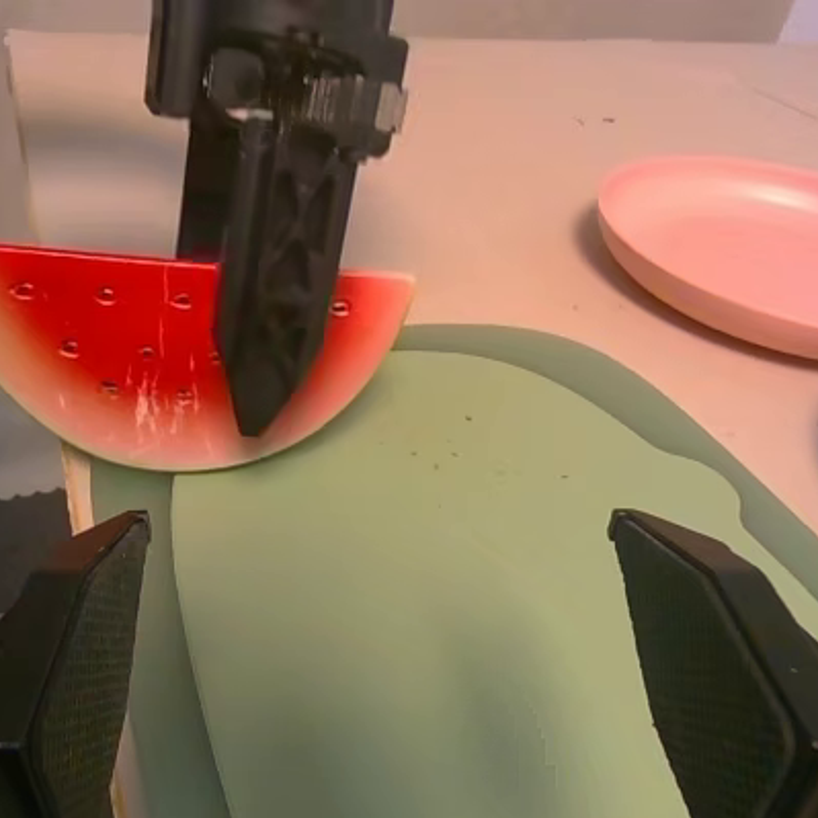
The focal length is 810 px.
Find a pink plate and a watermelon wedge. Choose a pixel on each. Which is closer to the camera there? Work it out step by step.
Pink plate: pixel (808, 265), depth ≈ 39.3 cm
Watermelon wedge: pixel (99, 339), depth ≈ 24.5 cm
Compare the depths: 24.5 < 39.3
Closer to the camera: watermelon wedge
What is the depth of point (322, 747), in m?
0.199
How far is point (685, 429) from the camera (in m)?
0.305
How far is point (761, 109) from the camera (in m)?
0.597
